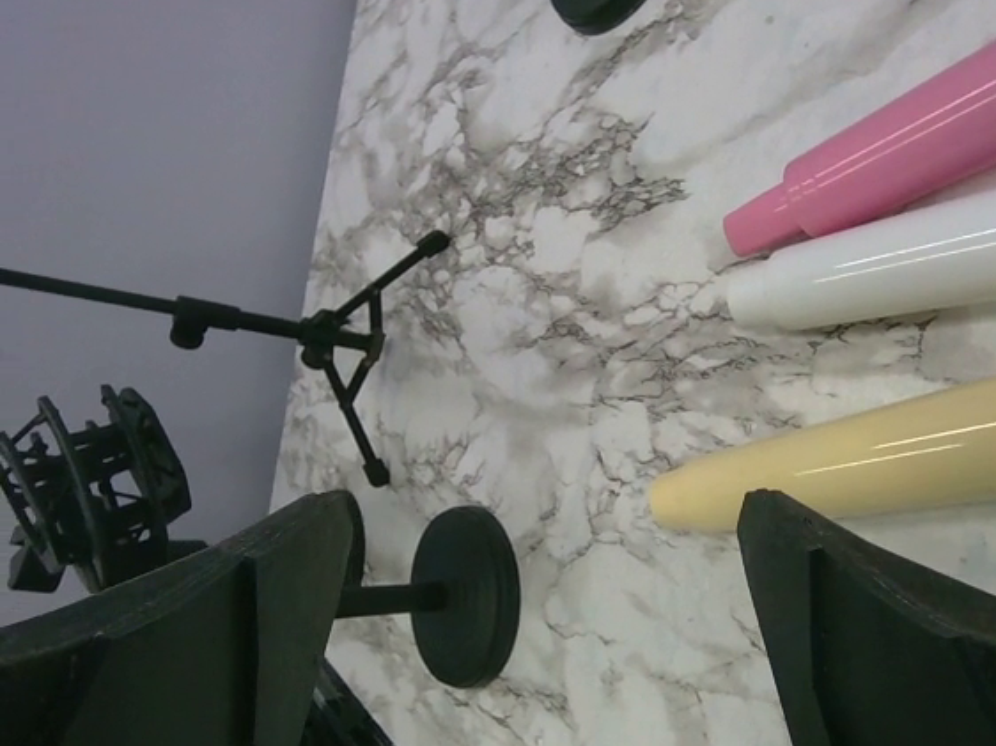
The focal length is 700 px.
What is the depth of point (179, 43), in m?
0.70
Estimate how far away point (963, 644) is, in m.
0.07
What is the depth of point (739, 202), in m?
0.31
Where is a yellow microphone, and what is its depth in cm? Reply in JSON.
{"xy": [904, 454], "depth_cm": 20.5}
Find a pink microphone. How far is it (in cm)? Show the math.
Location: (957, 126)
Endpoints: (915, 87), (967, 177)
Apparent span = √((967 - 915)² + (177 - 87)²) = 104 px
Physical span ≈ 3.3 cm
Distance from the camera = focal length · physical span / apparent span = 700 · 3.3 / 104 = 22.2 cm
